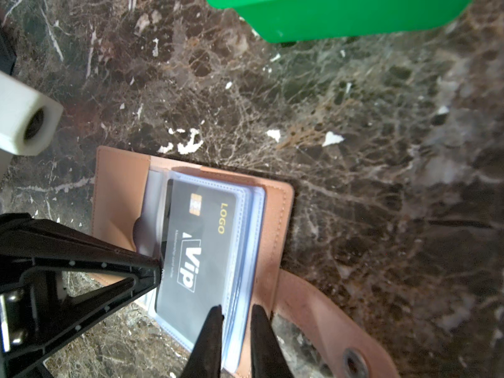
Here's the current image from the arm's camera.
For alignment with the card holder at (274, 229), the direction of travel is right.
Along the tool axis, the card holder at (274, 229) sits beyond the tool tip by 0.026m.
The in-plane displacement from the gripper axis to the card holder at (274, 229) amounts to 0.022m right and 0.026m up.
